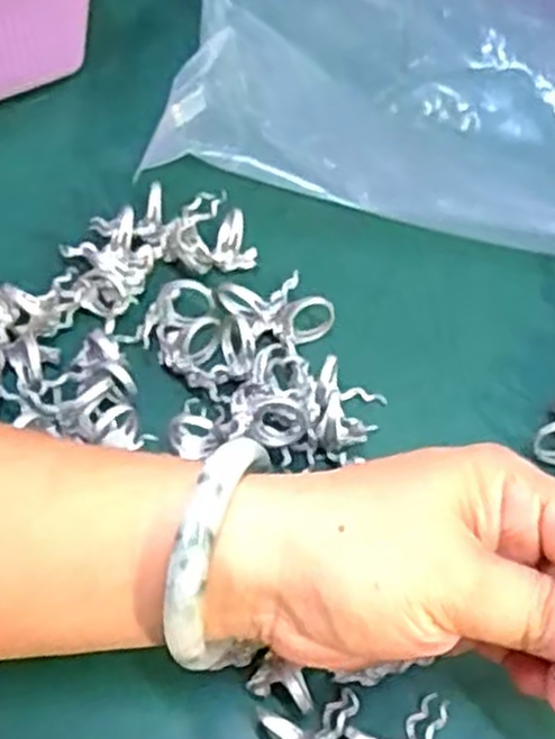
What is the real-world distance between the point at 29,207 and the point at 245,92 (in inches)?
4.42

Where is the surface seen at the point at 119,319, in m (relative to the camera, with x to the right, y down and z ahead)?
(-0.064, -0.019, 0.372)

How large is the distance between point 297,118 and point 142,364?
15.0 centimetres

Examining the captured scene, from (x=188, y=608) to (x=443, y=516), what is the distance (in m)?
0.07

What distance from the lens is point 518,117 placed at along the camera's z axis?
1.447 feet

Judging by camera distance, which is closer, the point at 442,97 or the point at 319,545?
the point at 319,545

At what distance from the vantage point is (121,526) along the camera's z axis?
0.802 ft

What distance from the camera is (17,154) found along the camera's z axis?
43.9 centimetres

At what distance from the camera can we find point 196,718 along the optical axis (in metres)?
0.29

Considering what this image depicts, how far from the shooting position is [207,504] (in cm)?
23.4

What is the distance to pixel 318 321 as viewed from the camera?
0.38 metres

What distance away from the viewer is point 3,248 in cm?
40.5

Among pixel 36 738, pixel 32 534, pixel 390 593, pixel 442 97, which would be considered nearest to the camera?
pixel 390 593

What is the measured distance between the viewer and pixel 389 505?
22.8 centimetres

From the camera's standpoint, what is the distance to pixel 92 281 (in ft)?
1.24

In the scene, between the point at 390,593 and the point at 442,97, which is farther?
the point at 442,97

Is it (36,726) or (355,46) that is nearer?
(36,726)

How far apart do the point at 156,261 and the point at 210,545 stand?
0.19 metres

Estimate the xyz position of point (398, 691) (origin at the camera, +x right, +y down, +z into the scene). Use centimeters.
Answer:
(4.1, 11.0, 28.6)

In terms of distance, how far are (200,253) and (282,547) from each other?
18.9 centimetres

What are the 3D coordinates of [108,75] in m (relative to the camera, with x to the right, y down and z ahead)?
(-0.083, -0.146, 0.471)

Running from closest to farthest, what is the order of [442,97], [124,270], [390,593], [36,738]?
[390,593], [36,738], [124,270], [442,97]

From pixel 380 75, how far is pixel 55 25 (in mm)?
153
